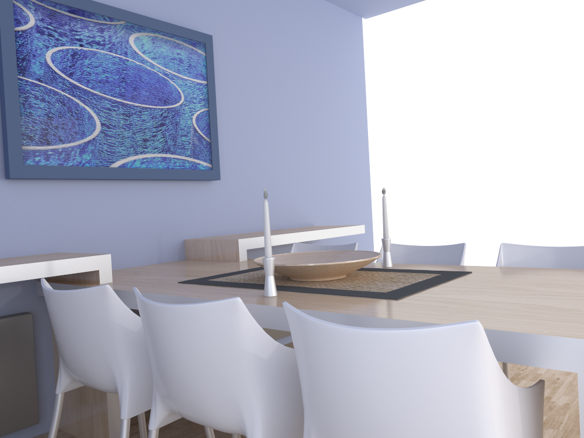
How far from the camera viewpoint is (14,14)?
7.67 feet

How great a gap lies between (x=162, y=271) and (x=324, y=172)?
6.60 ft

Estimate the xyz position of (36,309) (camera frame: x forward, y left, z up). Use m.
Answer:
(2.45, 1.20, -0.42)

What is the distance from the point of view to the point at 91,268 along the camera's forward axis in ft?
7.13

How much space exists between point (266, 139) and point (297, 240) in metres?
0.88

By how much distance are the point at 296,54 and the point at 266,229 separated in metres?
2.68

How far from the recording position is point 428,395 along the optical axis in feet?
3.02

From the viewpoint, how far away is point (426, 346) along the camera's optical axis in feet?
2.95

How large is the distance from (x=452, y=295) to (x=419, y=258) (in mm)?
1085

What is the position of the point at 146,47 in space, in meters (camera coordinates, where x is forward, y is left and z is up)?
(2.87, 0.80, 0.95)

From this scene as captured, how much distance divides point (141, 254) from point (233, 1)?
182 cm

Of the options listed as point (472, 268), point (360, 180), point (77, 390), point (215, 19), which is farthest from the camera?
point (360, 180)

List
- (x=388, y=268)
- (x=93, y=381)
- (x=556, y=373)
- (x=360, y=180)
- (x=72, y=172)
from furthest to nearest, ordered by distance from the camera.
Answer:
(x=360, y=180) > (x=556, y=373) > (x=72, y=172) > (x=388, y=268) > (x=93, y=381)

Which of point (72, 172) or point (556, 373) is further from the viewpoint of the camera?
point (556, 373)

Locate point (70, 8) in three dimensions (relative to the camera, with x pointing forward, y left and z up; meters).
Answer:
(2.54, 1.08, 1.03)

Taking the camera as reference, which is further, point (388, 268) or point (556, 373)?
point (556, 373)

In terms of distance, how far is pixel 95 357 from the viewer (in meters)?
1.67

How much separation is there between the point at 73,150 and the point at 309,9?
241cm

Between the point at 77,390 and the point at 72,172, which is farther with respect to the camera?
the point at 72,172

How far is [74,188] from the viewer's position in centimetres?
260

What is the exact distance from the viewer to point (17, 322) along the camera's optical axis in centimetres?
230

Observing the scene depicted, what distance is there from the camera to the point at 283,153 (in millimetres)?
3848

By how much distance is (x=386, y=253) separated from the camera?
2.25 metres
